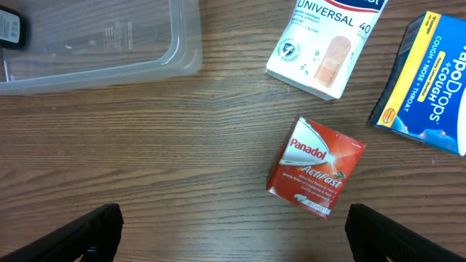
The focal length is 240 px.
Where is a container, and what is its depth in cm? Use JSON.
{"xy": [103, 43], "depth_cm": 31.0}
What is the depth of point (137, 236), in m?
0.321
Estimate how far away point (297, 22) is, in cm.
22.2
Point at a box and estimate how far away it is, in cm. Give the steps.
Pixel: (321, 155)
Edge pixels: (296, 204), (332, 130)
Size in pixels = √((332 − 296)² + (204 − 130)²) = 82 px
True size ≈ 8.5 cm
Depth = focal length × true size ÷ size in pixels = 240 × 8.5 ÷ 82 = 24.9 cm
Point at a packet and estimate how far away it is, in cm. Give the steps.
Pixel: (316, 54)
Edge pixels: (290, 19), (359, 52)
Size in pixels = √((359 − 290)² + (52 − 19)²) = 76 px
True size ≈ 7.1 cm
Depth = focal length × true size ÷ size in pixels = 240 × 7.1 ÷ 76 = 22.4 cm
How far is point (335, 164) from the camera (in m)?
0.236
